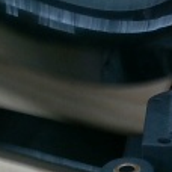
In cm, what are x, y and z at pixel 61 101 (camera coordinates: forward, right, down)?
(23.0, -1.5, 1.1)

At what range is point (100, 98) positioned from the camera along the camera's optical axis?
0.226 meters

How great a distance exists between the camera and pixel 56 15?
0.352 ft

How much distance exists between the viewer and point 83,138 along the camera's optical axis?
0.193 m

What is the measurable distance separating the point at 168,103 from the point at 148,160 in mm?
23

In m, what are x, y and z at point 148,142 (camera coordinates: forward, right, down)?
(0.078, 0.015, 0.014)

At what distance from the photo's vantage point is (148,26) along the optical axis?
103 mm

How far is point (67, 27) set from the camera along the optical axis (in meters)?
0.107

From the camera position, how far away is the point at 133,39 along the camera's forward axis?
10.5cm

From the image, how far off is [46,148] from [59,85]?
62mm

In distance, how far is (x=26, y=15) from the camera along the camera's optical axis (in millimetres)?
110

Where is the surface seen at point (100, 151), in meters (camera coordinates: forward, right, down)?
(0.184, 0.008, 0.036)

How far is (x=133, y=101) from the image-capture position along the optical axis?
0.716 ft

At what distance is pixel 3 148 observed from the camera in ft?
0.664
